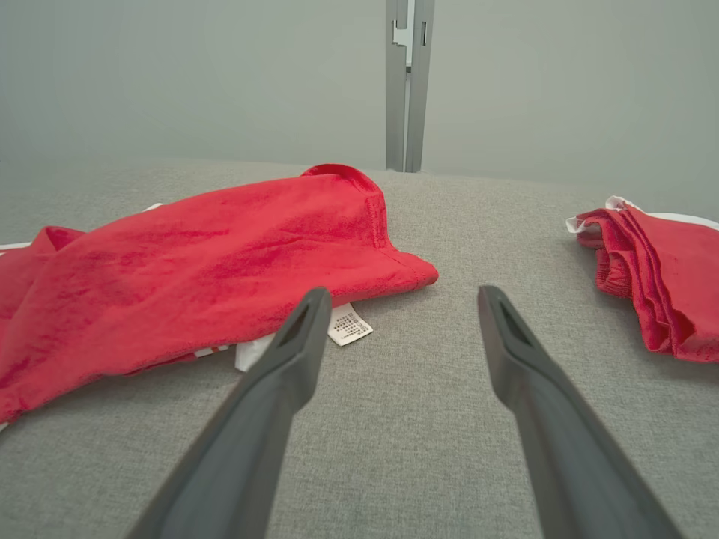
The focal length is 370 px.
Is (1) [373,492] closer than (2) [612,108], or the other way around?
(1) [373,492]

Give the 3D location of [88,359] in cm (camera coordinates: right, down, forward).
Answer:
(-14.7, 4.9, 20.9)

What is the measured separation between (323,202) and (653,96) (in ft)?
2.205

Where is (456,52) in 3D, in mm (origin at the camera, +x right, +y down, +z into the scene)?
(168, -379, 627)

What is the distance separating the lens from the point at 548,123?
667 mm

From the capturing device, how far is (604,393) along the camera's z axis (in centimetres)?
21.2

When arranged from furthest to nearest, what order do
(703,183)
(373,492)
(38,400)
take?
1. (703,183)
2. (38,400)
3. (373,492)

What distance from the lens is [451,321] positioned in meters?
0.257

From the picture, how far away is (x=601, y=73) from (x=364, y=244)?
1.976 ft

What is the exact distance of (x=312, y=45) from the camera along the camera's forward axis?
66.2 cm

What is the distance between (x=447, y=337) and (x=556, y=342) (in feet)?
0.242

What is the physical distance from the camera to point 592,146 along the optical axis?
2.212 feet

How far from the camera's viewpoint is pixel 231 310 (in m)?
0.220

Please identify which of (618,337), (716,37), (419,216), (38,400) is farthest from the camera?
(716,37)

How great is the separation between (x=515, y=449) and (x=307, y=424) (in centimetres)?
11.4

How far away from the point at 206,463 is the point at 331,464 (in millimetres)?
150

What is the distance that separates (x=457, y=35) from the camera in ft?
2.006

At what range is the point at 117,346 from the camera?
207 millimetres

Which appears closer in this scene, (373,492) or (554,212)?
(373,492)

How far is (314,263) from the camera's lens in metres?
0.267

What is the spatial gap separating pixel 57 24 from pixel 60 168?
44.9 cm

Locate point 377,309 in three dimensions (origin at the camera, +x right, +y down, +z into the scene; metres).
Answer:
(0.013, 0.029, 0.266)

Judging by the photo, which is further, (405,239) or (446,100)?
(446,100)
